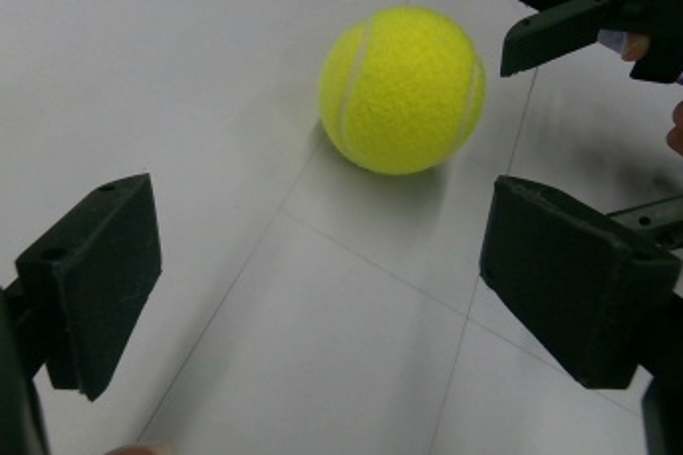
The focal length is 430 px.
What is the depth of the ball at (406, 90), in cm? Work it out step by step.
True size ≈ 6.4 cm
Endpoints: (318, 90), (483, 90)
Size in the image = 483 − 318 = 165 px
Depth = focal length × true size ÷ size in the image = 430 × 6.4 ÷ 165 = 16.7 cm
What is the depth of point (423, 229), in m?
0.199
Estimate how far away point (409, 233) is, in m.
0.196
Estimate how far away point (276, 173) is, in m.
0.191
